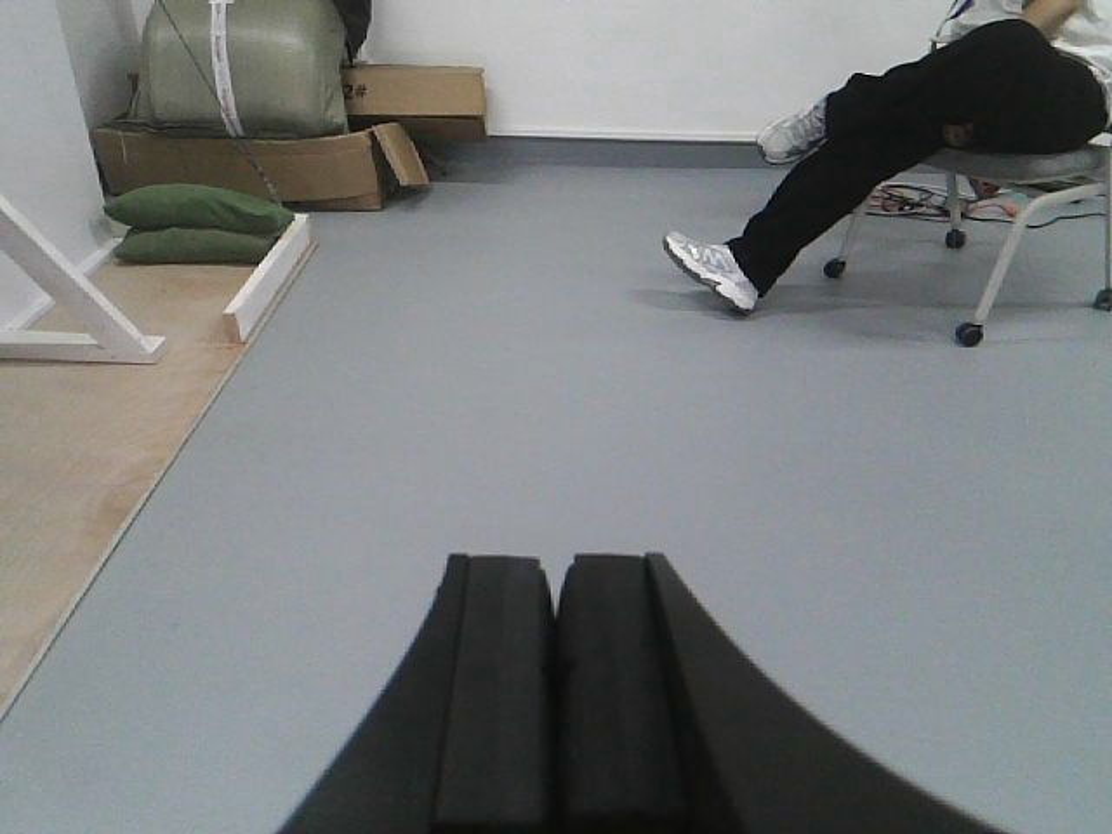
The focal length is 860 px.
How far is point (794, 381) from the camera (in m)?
1.977
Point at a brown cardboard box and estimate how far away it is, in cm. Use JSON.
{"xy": [438, 103], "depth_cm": 294.4}
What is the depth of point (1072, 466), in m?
1.717
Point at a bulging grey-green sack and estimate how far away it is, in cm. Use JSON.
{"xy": [284, 44], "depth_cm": 264.5}
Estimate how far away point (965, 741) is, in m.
1.170
